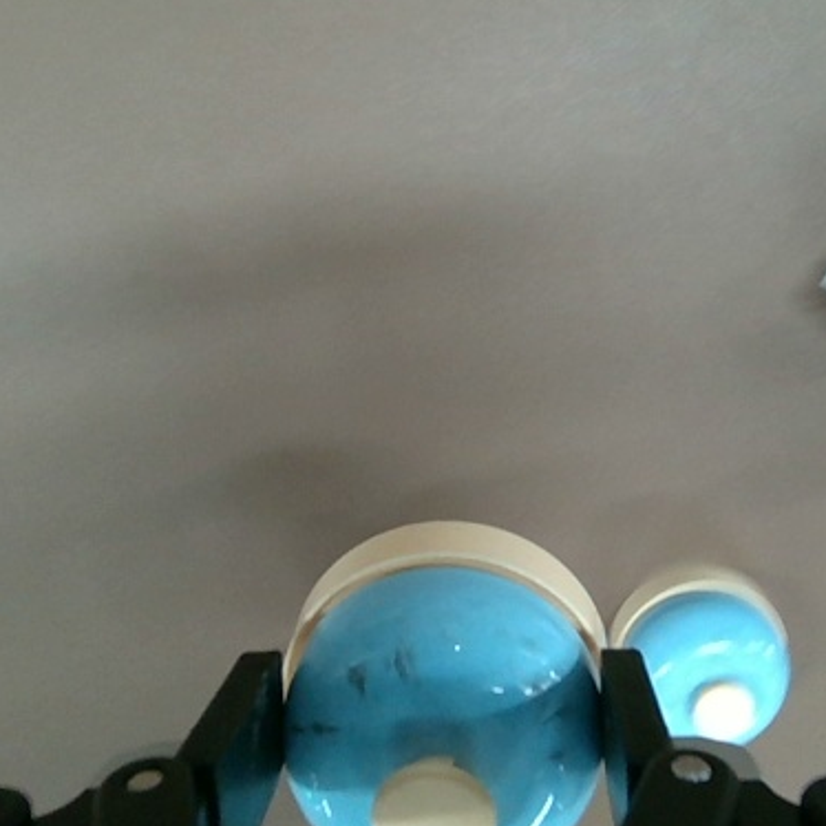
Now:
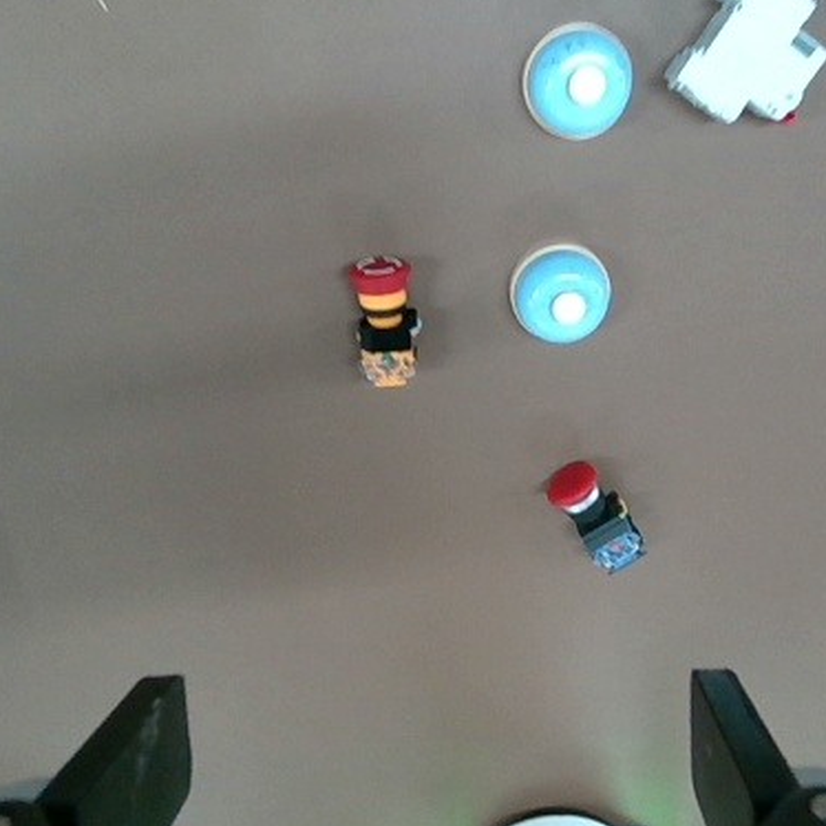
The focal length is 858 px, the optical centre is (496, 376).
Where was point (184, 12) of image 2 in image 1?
[6, 246]
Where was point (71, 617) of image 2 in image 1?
out of view
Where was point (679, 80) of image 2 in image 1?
out of view
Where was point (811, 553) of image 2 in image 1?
out of view
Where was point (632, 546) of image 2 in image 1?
out of view
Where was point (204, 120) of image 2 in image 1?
[53, 413]
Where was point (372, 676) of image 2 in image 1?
out of view
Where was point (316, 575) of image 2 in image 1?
out of view
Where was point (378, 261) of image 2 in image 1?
hidden
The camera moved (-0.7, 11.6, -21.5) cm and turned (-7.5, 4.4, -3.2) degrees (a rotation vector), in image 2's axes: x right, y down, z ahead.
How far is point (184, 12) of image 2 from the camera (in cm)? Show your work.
Same point in image 1: (6, 246)
Lens distortion: small
With the camera's turn undone = (6, 246) rotated by (7.5, -4.4, 3.2) degrees = (-91, 87)
Disparity in x = -91 − 184 = -275 px
Pixels from centre = -91 − 496 = -587 px
Depth = (focal length × move right − pixels from centre × move ahead) ÷ disparity = (858 × (-0.7) − (-587) × (-21.5)) ÷ (-275) = (-600.6 − 12620.5) ÷ (-275) = -13221.1 ÷ (-275) = 48.1 cm
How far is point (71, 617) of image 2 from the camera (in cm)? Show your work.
Same point in image 1: out of view, so can't triangulate
Estimated depth ≈ 62.5 cm
